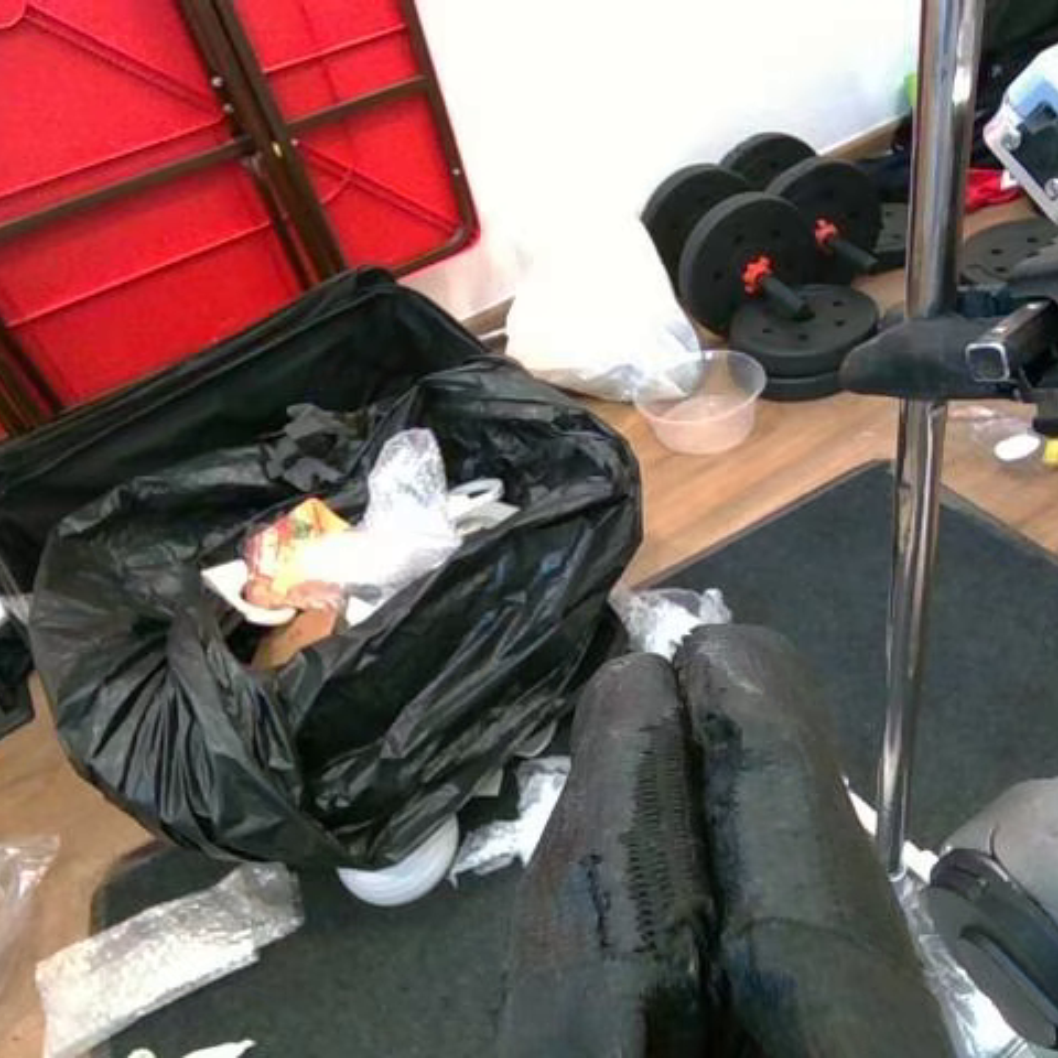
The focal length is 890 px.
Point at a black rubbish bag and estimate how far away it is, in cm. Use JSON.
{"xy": [329, 759], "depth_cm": 70.4}
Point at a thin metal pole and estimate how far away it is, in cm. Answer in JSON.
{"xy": [918, 435], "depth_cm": 38.1}
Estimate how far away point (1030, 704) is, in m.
0.79
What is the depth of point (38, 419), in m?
1.03
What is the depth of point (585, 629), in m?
0.81
